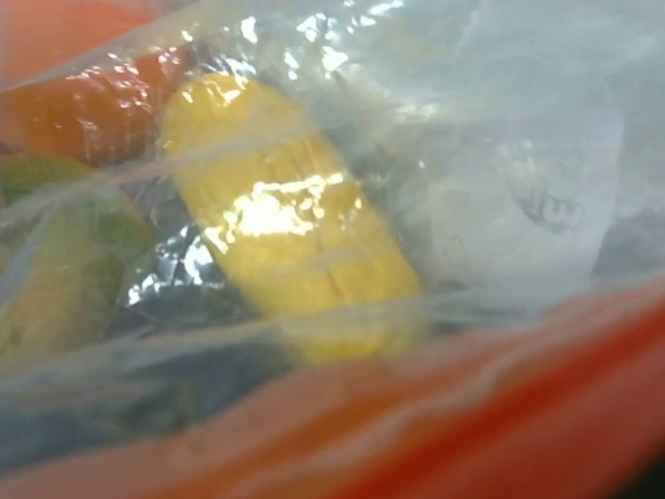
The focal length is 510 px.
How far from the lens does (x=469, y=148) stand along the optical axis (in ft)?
0.505

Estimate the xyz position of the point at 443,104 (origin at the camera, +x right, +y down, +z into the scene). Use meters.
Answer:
(0.035, -0.045, 0.158)

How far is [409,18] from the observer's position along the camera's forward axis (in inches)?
6.41

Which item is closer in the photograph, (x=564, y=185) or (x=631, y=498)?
(x=631, y=498)

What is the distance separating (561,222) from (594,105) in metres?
0.035

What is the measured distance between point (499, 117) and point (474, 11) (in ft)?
0.116

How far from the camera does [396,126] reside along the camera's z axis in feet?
0.522

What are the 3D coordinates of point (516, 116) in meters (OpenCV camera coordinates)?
(0.055, -0.040, 0.150)

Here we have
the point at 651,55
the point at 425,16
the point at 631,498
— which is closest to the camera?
the point at 631,498

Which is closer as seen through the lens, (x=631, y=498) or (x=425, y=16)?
(x=631, y=498)

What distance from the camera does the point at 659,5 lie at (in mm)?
134

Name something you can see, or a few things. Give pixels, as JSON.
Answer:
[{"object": "orange-red zipper strip", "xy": [443, 443]}]

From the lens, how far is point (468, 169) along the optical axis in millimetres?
153

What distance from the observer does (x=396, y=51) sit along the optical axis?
163 mm

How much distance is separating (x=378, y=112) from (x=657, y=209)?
85 mm

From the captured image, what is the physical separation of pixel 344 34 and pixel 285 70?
2.3cm

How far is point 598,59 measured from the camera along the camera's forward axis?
0.461 feet

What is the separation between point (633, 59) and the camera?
13.7cm
